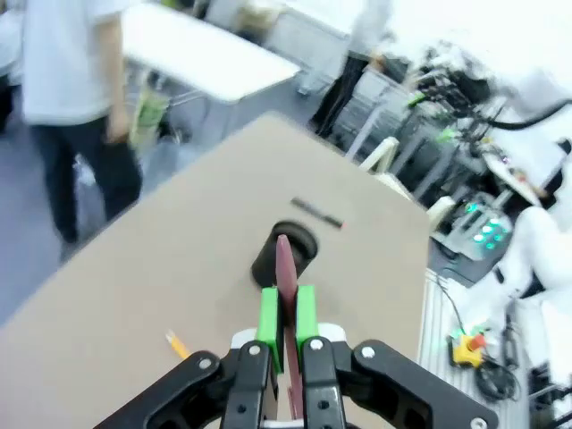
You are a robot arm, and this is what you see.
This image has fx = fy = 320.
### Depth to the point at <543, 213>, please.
Approximately 0.686 m

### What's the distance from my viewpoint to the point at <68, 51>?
Approximately 0.609 m

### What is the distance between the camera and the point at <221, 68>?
Approximately 1.090 m

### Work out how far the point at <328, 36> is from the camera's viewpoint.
Approximately 3.229 m

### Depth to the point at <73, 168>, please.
Approximately 1.095 m

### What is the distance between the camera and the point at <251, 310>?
Approximately 0.508 m

